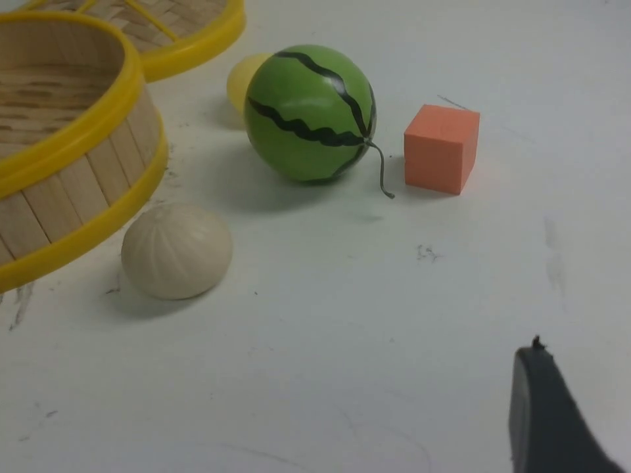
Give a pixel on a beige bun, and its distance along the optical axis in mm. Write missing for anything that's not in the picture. (x=177, y=249), 288 millimeters
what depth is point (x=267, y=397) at approx. 261 millimeters
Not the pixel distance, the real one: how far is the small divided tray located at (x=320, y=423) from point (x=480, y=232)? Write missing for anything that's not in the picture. missing
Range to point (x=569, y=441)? approx. 76 millimeters
